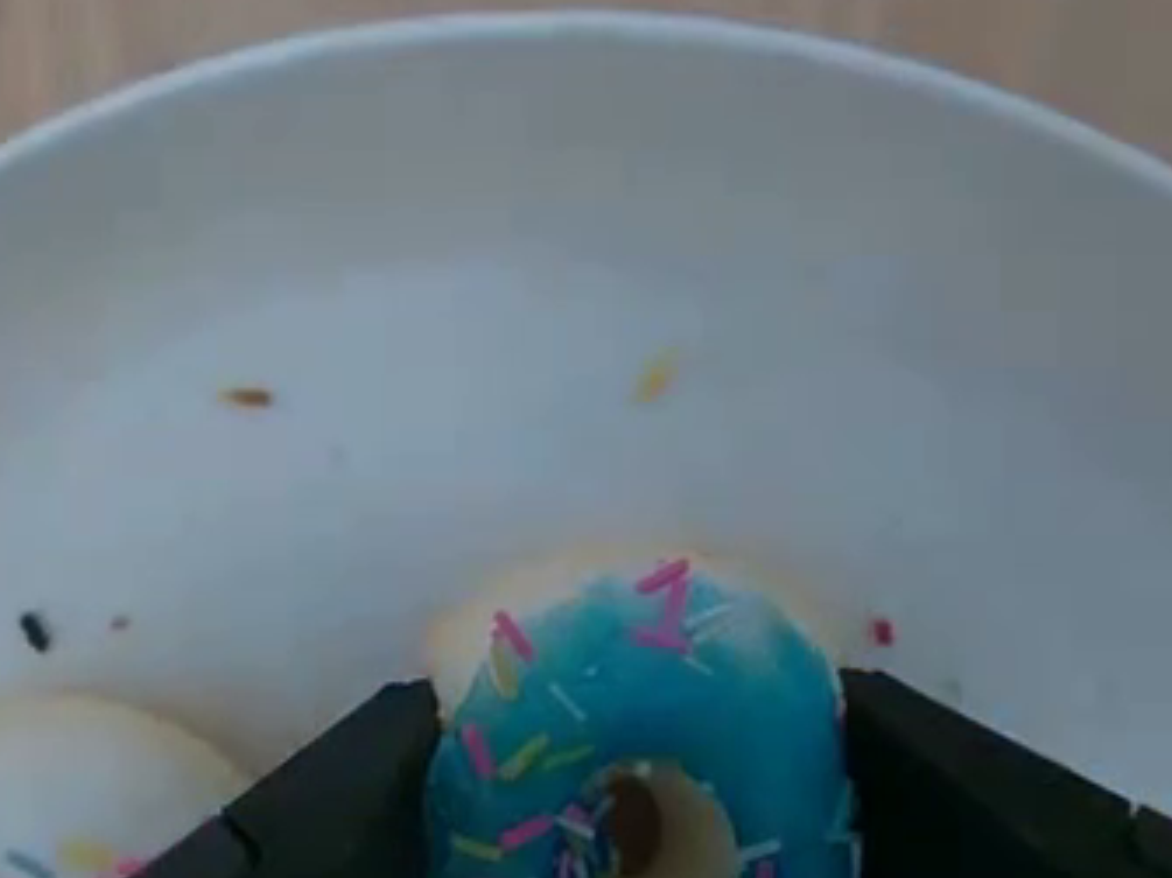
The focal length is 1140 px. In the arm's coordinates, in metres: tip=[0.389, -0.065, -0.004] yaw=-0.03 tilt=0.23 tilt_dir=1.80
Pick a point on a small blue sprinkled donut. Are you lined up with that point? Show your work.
Small blue sprinkled donut: at (634, 816)
Spot straight below the gripper: (624, 703)
Error right in the picture ~ 0.000 m
Error up in the picture ~ -0.004 m
Picture right, in the arm's axes = (cos(yaw), sin(yaw)) = (cos(-0.03), sin(-0.03)) = (1.000, -0.030)
Picture up, in the arm's axes = (-sin(yaw), cos(yaw)) = (0.030, 1.000)
Move = error right * picture right + error up * picture up = 0.000 * (1.000, -0.030) + (-0.004) * (0.030, 1.000) = (0.000, -0.004) m
Goal = tip + move = (0.389, -0.065) + (0.000, -0.004) = (0.389, -0.069) m
Length of the move = sqrt(0.000**2 + (-0.004)**2) = 0.004 m
Lined up (within 0.02 m)? 0.004 < 0.02, so yes
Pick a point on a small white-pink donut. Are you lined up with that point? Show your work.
Small white-pink donut: at (15, 855)
Spot straight below the gripper: (624, 703)
Error right in the picture ~ -0.052 m
Error up in the picture ~ -0.009 m
Picture right, in the arm's axes = (cos(yaw), sin(yaw)) = (cos(-0.03), sin(-0.03)) = (1.000, -0.030)
Picture up, in the arm's axes = (-sin(yaw), cos(yaw)) = (0.030, 1.000)
Move = error right * picture right + error up * picture up = -0.052 * (1.000, -0.030) + (-0.009) * (0.030, 1.000) = (-0.052, -0.007) m
Goal = tip + move = (0.389, -0.065) + (-0.052, -0.007) = (0.337, -0.072) m
Length of the move = sqrt((-0.052)**2 + (-0.007)**2) = 0.052 m
Lined up (within 0.02 m)? 0.052 >= 0.02, so no
